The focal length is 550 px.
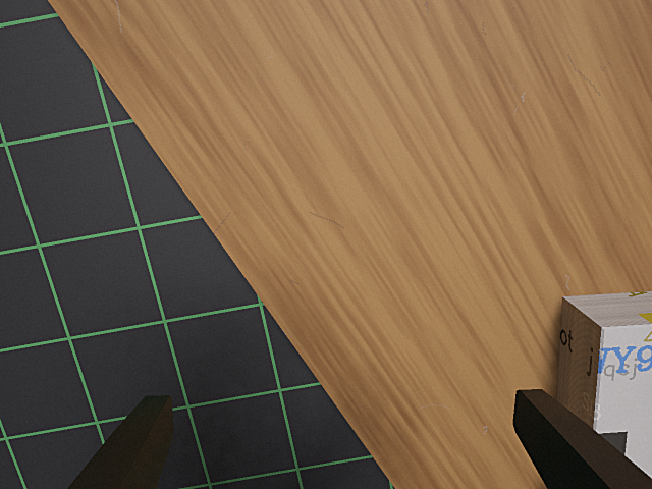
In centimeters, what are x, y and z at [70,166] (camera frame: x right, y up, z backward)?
(-10.5, 3.2, -22.7)

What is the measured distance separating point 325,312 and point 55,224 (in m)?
0.121

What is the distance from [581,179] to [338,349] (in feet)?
0.419

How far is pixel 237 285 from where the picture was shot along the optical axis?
0.242 metres

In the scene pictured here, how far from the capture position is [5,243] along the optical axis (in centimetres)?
23.4

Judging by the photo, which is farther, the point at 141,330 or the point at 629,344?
the point at 141,330

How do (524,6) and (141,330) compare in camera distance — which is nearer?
(524,6)

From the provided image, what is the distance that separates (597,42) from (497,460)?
193 millimetres

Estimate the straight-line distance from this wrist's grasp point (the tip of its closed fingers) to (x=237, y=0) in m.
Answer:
0.161

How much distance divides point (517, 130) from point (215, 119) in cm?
12.3

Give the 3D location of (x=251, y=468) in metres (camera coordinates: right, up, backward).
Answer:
(-0.036, -0.109, -0.267)

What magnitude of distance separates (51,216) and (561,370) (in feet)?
0.769

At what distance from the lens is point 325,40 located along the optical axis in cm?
21.4

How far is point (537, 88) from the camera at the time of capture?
8.71 inches

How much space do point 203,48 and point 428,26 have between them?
0.088 m

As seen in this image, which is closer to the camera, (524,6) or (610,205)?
(524,6)

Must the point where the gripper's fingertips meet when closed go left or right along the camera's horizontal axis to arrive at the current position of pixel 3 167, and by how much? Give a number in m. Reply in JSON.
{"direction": "left", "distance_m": 0.137}

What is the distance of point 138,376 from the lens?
25.2 centimetres

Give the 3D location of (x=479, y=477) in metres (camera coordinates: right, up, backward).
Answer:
(0.075, -0.114, -0.269)

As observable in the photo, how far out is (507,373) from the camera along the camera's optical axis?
0.254 m

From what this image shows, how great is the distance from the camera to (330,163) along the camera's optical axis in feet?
0.743

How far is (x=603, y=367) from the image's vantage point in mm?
215

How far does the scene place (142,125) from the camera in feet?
0.723

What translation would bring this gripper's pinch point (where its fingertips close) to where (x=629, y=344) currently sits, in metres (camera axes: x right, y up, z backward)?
(0.113, -0.002, -0.092)
